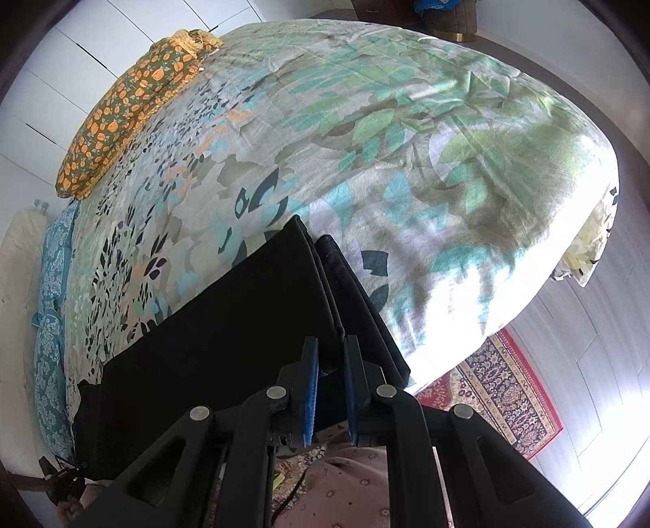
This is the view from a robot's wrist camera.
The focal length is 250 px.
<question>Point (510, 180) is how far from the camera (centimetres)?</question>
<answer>~16.7 cm</answer>
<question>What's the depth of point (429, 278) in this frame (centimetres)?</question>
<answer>~18.0 cm</answer>
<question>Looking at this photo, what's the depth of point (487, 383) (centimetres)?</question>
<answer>~51.2 cm</answer>
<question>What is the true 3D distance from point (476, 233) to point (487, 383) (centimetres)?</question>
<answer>~54.0 cm</answer>
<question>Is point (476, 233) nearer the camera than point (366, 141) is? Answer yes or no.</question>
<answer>yes</answer>
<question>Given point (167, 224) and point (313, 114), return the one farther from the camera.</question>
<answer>point (167, 224)</answer>
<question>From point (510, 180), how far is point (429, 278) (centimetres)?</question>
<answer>~12.4 cm</answer>
